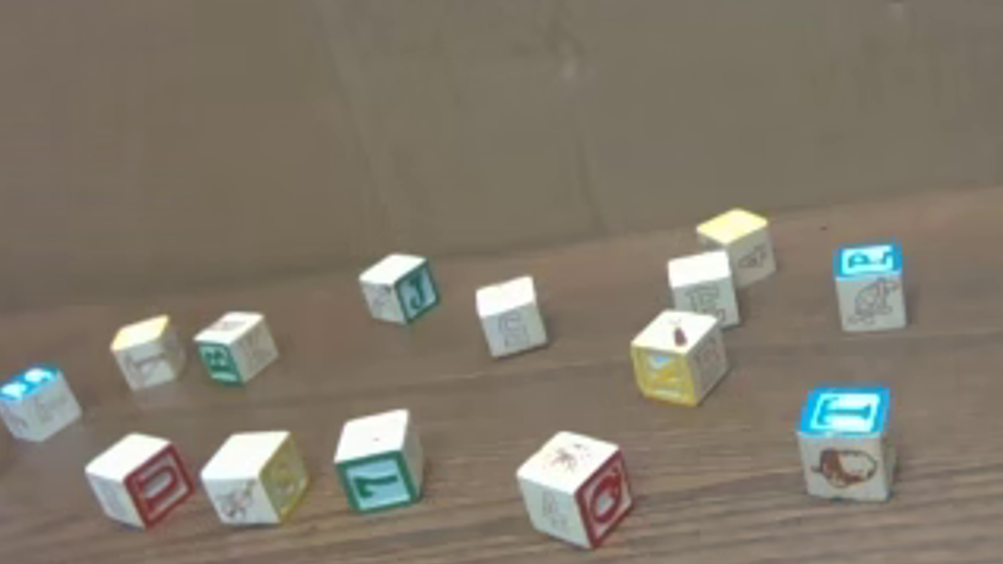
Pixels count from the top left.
Question: Does nudging the wooden cube at <575, 474> toward the left edge of the picture mean closing in on the blue-faced cube at <840, 430> sideways?
Answer: no

Question: If I exchange the positions of the blue-faced cube at <840, 430> and the blue-lettered cube at <380, 458>, which way does the blue-lettered cube at <380, 458> travel in this photo, right or left?
Answer: right

Question: To widen the gap between the blue-lettered cube at <380, 458> and the wooden cube at <575, 474>, which way in the picture should the blue-lettered cube at <380, 458> be slid, left or right?
Answer: left

